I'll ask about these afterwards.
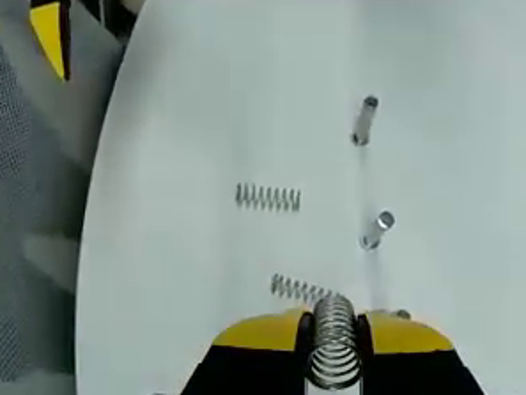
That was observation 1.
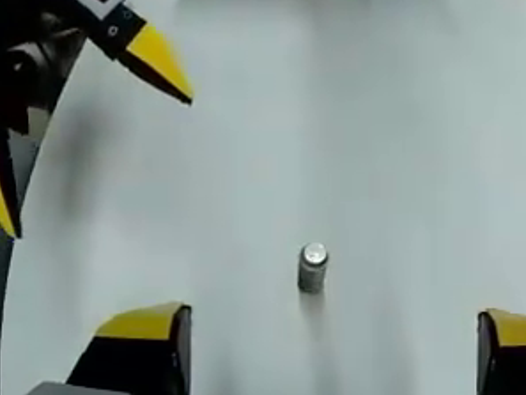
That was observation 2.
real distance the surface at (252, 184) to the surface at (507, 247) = 20.1cm
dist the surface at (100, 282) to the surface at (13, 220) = 9.6cm
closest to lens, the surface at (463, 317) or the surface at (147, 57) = the surface at (147, 57)
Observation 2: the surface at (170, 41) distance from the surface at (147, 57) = 21.3cm
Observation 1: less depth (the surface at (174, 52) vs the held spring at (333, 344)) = the held spring at (333, 344)
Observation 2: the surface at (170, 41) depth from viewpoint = 37.5cm
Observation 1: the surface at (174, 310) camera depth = 28.4cm
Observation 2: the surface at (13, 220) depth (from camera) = 16.6cm
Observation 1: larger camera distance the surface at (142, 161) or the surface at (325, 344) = the surface at (142, 161)
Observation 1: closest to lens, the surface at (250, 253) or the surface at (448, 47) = the surface at (250, 253)
